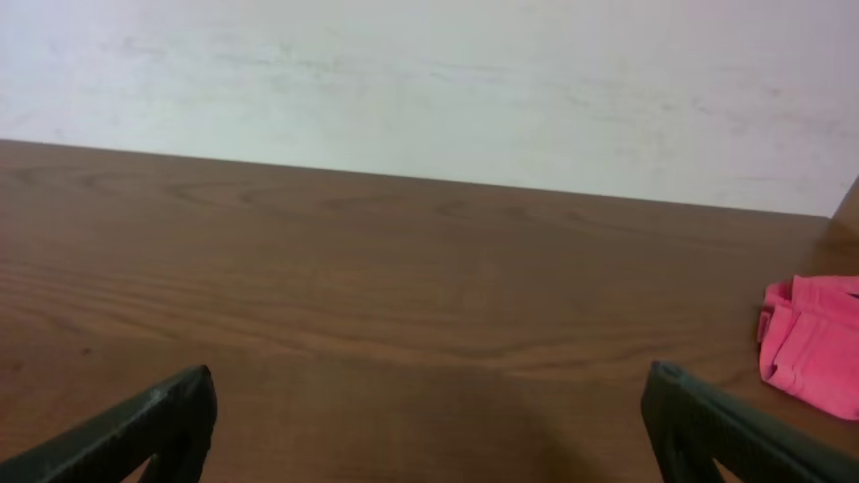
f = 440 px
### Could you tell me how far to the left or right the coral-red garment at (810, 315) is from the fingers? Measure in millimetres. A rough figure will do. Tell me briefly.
Maybe 318 millimetres to the right.

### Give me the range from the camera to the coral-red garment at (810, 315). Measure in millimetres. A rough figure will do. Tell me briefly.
Maybe 359 millimetres.

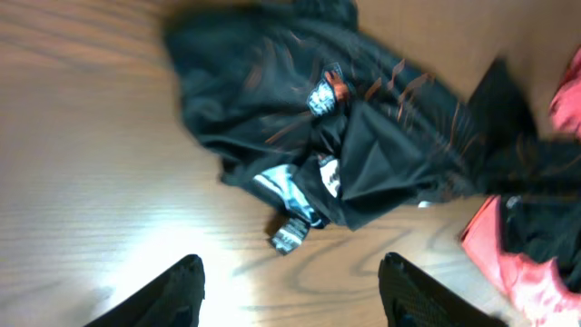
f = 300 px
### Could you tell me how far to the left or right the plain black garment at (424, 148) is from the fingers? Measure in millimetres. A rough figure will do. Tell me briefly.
Maybe 176 millimetres to the right.

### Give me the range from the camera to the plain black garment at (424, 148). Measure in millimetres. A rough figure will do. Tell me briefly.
Maybe 394 millimetres.

